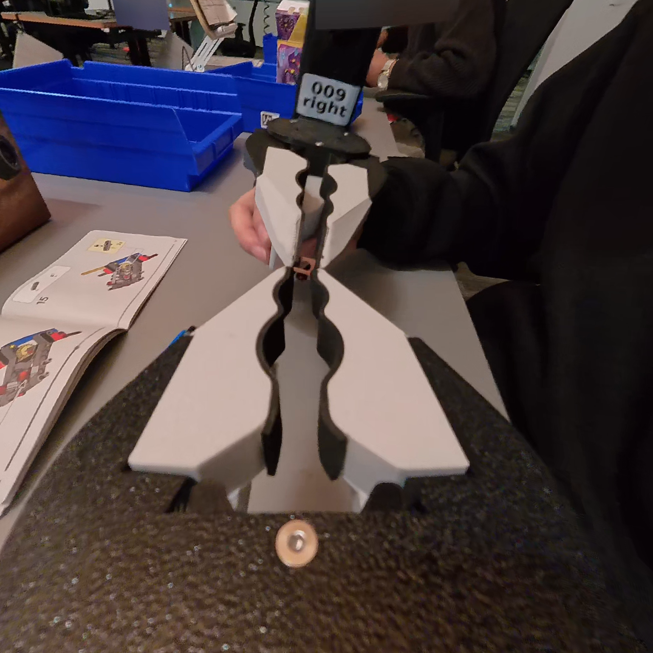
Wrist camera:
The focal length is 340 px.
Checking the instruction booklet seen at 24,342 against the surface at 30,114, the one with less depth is the instruction booklet seen at 24,342.
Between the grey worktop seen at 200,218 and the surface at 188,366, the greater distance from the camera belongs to the grey worktop seen at 200,218.
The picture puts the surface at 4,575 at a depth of 5 centimetres.
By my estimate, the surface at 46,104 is 35 centimetres from the camera.
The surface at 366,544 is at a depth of 5 centimetres.
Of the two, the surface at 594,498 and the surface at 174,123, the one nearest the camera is the surface at 594,498.
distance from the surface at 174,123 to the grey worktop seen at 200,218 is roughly 11 centimetres
